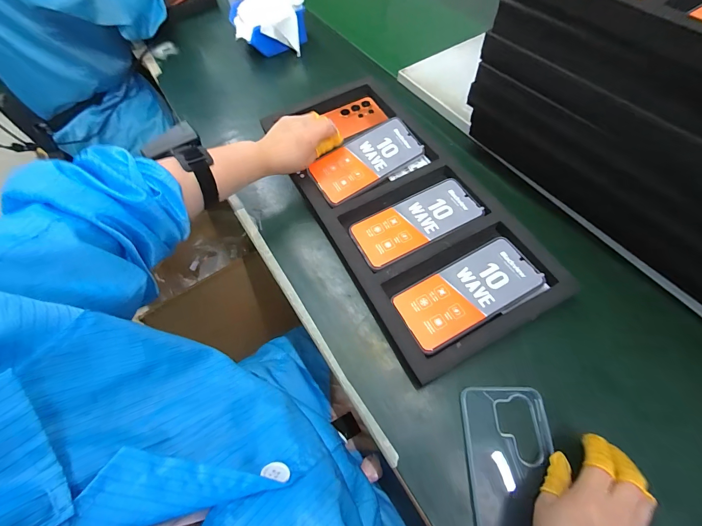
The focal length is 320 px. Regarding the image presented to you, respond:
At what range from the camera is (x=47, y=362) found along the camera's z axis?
0.184 m

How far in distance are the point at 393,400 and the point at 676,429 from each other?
28.2 cm

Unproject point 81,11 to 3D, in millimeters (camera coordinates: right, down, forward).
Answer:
(-512, -478, 609)

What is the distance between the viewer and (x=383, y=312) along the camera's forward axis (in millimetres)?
364

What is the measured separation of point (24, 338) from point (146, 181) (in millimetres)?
201

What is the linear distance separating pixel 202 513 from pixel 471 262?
34.7 centimetres

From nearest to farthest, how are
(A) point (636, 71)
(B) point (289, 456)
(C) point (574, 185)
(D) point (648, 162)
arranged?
(B) point (289, 456)
(A) point (636, 71)
(D) point (648, 162)
(C) point (574, 185)

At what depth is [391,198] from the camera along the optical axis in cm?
45.2

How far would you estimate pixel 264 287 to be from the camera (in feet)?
2.302

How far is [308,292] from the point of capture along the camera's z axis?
420mm

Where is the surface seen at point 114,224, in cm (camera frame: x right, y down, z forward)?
(-22.0, -3.6, 29.7)

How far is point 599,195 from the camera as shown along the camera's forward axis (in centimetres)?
37.0

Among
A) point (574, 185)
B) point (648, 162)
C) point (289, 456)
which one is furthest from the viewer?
point (574, 185)

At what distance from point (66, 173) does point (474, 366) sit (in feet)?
1.464

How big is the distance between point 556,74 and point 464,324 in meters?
0.281

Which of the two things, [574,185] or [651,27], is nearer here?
[651,27]

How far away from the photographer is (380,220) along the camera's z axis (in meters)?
0.439

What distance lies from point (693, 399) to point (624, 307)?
105mm

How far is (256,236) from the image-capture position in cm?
47.0

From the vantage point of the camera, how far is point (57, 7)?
1.965 feet

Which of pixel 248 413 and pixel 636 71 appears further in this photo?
pixel 636 71

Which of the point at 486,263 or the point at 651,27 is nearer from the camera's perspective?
the point at 651,27

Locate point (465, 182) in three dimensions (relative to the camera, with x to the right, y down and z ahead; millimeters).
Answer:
(162, -114, 453)
